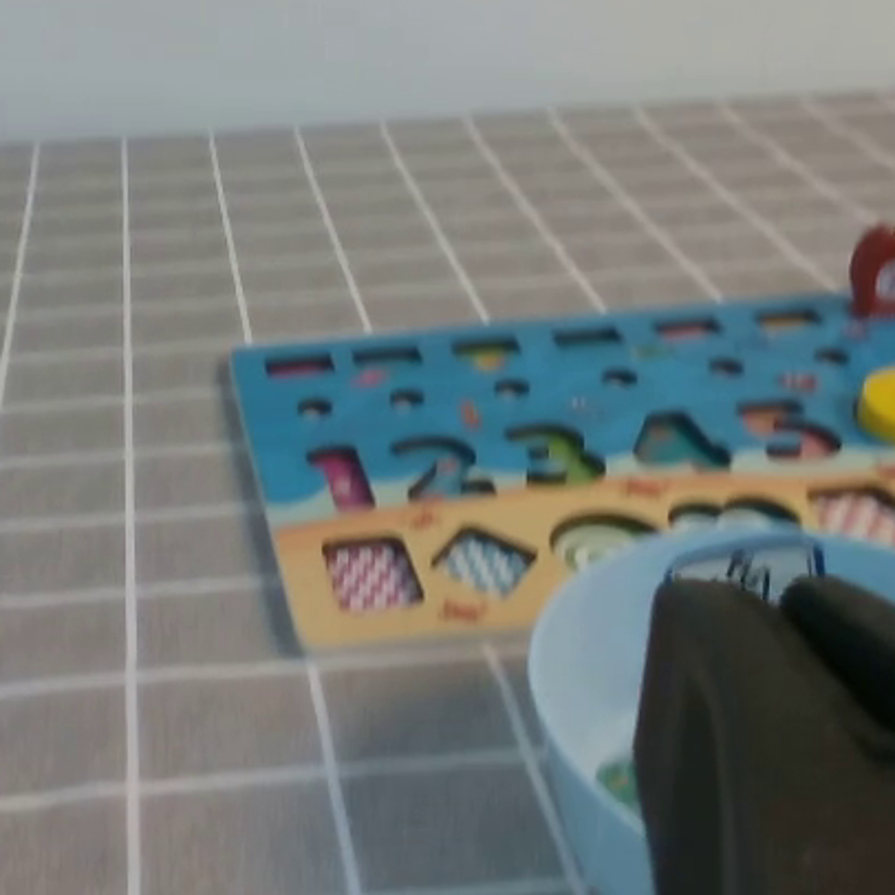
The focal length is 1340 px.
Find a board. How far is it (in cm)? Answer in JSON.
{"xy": [446, 468], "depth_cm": 43.0}
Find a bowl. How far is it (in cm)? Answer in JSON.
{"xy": [594, 627], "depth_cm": 31.5}
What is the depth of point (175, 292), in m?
0.57
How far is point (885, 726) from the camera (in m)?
0.09
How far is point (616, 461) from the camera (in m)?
0.43
